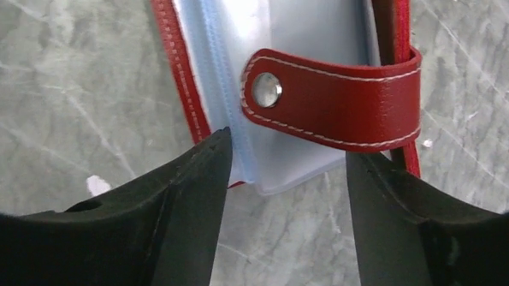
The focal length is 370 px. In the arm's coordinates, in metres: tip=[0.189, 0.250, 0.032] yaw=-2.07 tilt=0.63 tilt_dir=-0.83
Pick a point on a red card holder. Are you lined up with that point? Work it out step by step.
Red card holder: pixel (348, 107)
Going straight down, the gripper lands at: (286, 138)
Error right in the image: about 0.009 m
Error up in the image: about 0.028 m
Image right, in the arm's axes = (cos(yaw), sin(yaw)) = (cos(-2.07), sin(-2.07)) = (-0.479, -0.878)
Image up, in the arm's axes = (-sin(yaw), cos(yaw)) = (0.878, -0.479)
Move = error right * image right + error up * image up = 0.009 * (-0.479, -0.878) + 0.028 * (0.878, -0.479) = (0.020, -0.021) m
New position = tip + move = (0.189, 0.250) + (0.020, -0.021) = (0.209, 0.229) m
Distance to move = sqrt(0.020^2 + (-0.021)^2) = 0.029 m
Lined up (within 0.02 m)? 0.029 >= 0.02, so no
